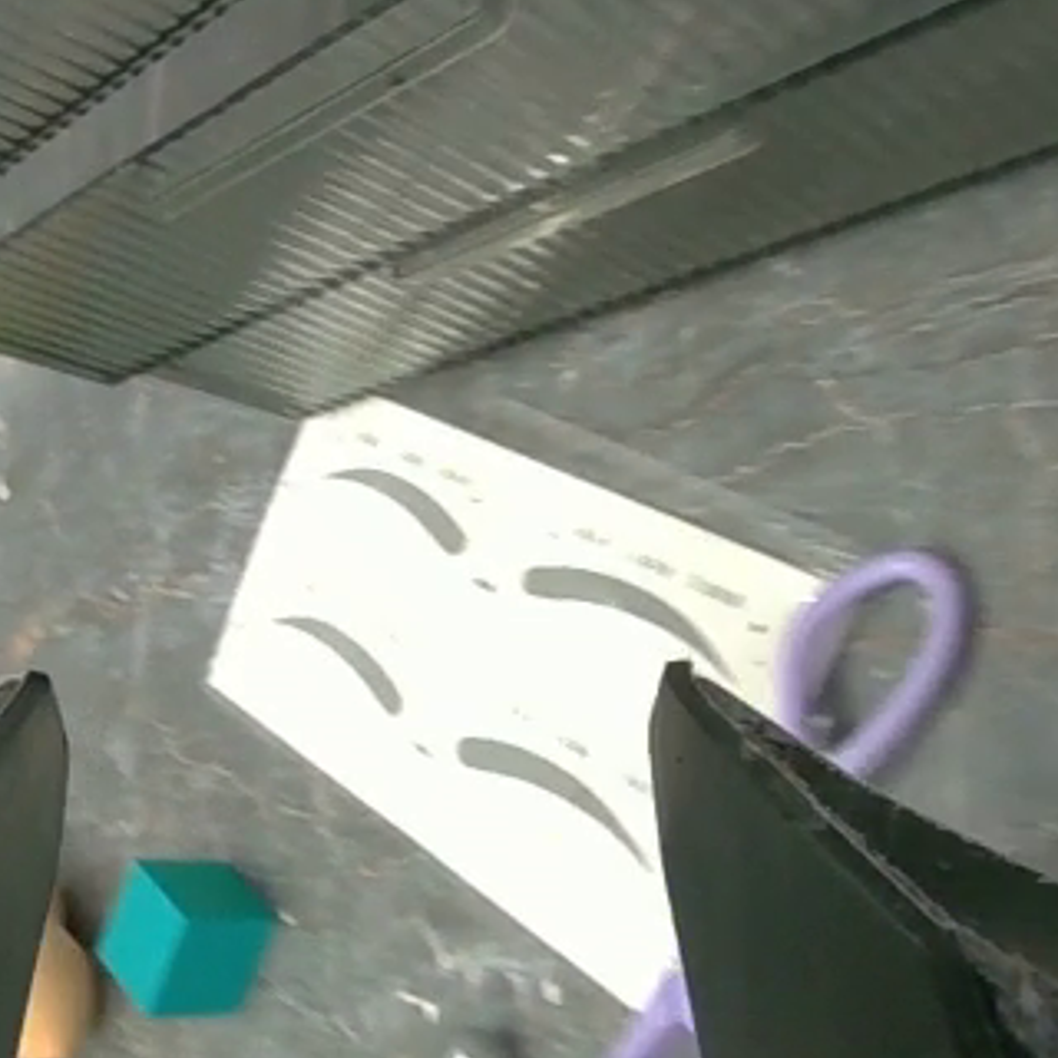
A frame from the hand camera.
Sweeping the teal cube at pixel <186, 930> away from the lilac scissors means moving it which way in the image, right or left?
Left

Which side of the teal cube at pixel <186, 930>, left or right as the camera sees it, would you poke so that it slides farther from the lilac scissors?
Right

